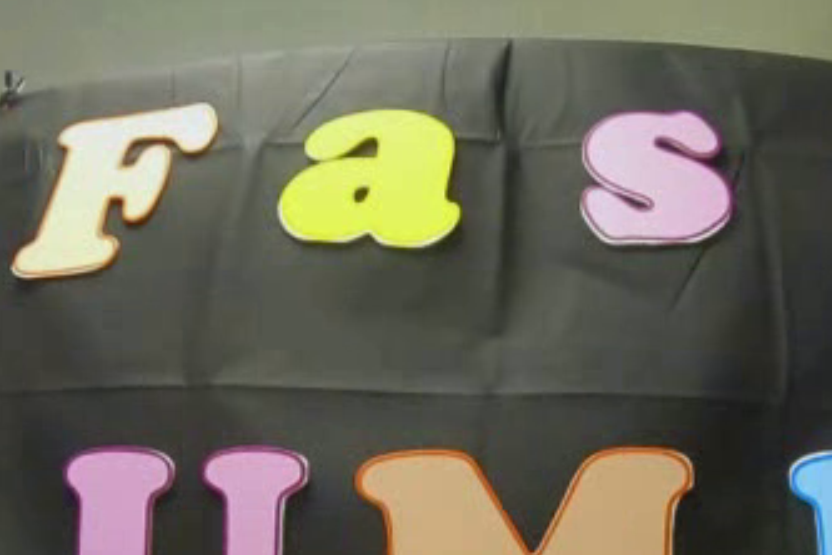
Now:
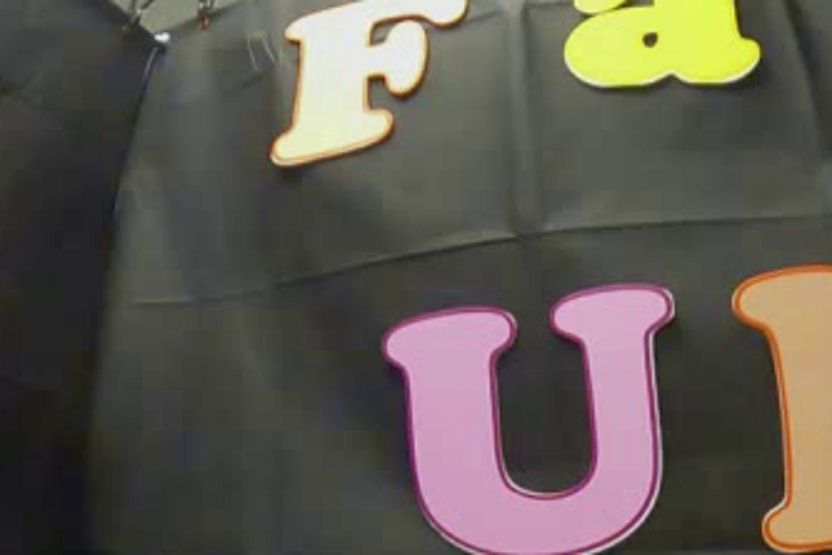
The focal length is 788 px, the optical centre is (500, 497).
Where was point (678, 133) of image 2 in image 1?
[359, 296]
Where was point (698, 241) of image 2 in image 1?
[348, 410]
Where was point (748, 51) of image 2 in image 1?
[448, 215]
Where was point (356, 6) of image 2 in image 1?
[123, 120]
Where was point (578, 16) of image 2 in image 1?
[305, 161]
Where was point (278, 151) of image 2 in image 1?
[18, 262]
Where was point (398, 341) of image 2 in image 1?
[77, 468]
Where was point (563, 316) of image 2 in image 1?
[213, 469]
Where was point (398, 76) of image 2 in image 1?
[135, 202]
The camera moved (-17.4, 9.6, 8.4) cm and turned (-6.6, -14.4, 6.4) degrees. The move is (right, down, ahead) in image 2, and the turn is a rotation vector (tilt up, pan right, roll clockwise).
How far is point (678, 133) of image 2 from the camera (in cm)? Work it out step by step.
Same point in image 1: (359, 296)
Lens distortion: too large to triangulate
Depth by eye ≈ 76.3 cm
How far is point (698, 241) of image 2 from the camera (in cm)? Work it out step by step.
Same point in image 1: (348, 410)
Lens distortion: too large to triangulate
Depth by eye ≈ 75.0 cm
